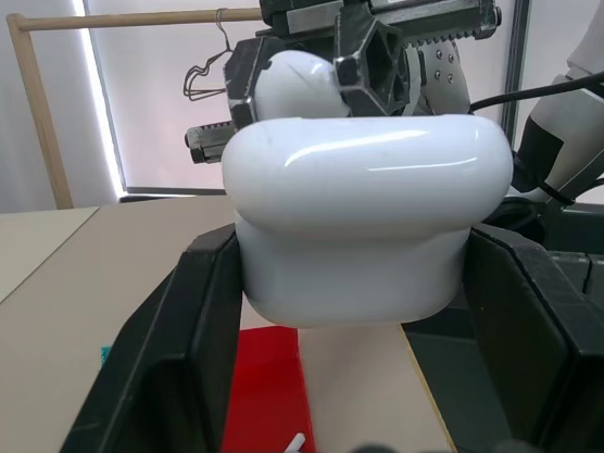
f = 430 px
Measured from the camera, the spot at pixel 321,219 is 7 centimeters away.
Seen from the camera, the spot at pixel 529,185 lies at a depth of 32 centimeters.
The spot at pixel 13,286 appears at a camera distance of 46 centimeters.
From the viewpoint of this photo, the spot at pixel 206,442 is 7 centimeters away.
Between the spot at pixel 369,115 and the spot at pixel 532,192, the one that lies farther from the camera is the spot at pixel 532,192.
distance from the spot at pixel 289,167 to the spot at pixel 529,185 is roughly 30 centimeters
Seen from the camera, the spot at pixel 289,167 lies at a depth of 7 centimeters.
